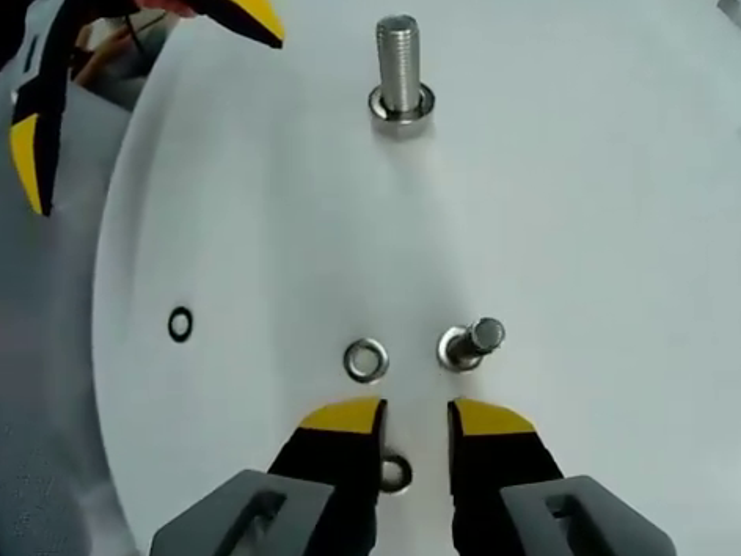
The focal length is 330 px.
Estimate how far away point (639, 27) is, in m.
0.24
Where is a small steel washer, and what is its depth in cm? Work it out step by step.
Pixel: (365, 346)
Opposite edges: (344, 360), (388, 360)
Span in pixels = 388 − 344 = 44 px
True span ≈ 1.9 cm
Distance from the camera = focal length × true span ÷ span in pixels = 330 × 1.9 ÷ 44 = 14.2 cm
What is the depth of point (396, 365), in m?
0.13
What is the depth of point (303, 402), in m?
0.13
